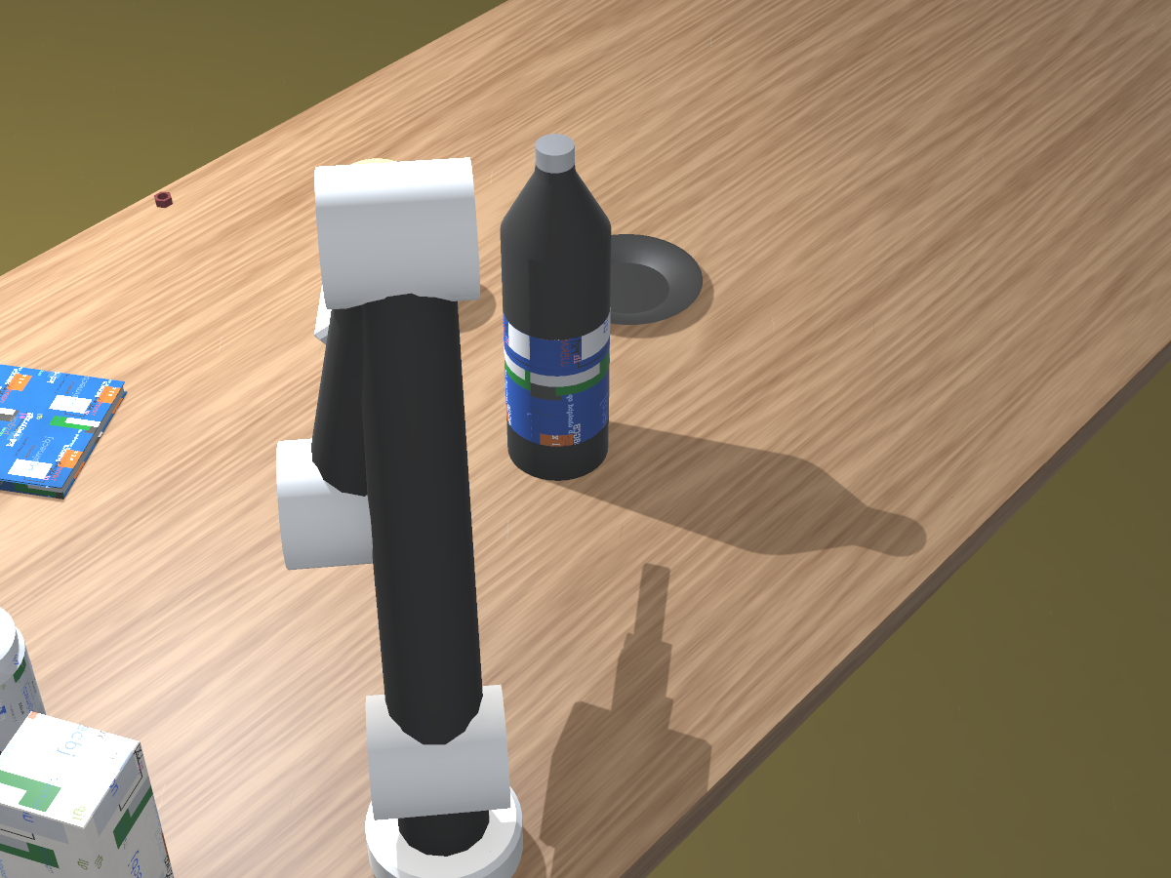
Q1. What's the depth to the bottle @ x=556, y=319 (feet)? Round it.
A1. The depth at the bottle @ x=556, y=319 is 5 feet.

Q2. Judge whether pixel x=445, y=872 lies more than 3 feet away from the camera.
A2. Yep

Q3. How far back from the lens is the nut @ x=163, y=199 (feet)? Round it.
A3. The distance from the camera to the nut @ x=163, y=199 is 6 feet.

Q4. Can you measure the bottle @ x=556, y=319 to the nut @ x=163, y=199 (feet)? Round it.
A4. Measured in 3D, the distance from the bottle @ x=556, y=319 to the nut @ x=163, y=199 is 2 feet.

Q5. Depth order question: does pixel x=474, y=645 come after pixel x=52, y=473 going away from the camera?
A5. Nope

